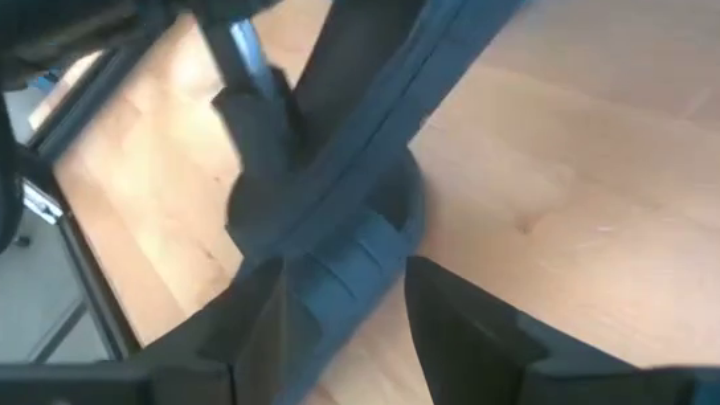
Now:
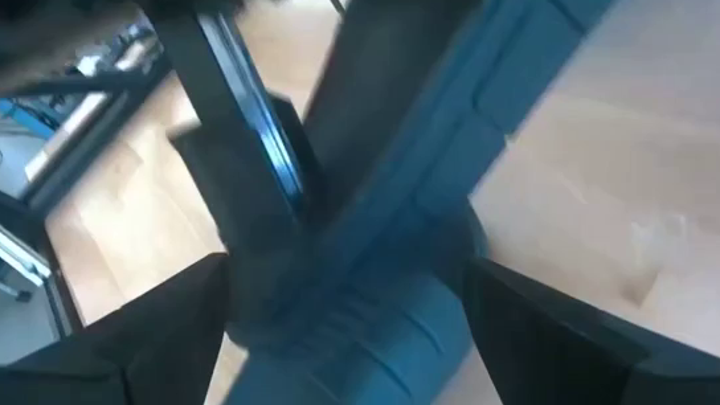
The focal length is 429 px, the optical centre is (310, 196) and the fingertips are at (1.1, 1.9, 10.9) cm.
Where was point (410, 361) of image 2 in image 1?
[356, 273]
